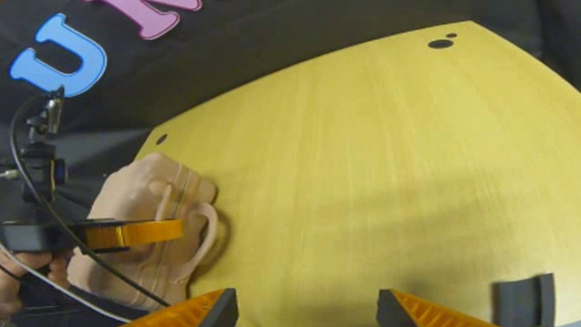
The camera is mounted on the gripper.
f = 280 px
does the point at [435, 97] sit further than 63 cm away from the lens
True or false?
False
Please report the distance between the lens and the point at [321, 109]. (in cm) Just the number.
50.9
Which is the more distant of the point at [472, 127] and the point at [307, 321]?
point at [472, 127]
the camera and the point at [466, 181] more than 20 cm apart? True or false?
True
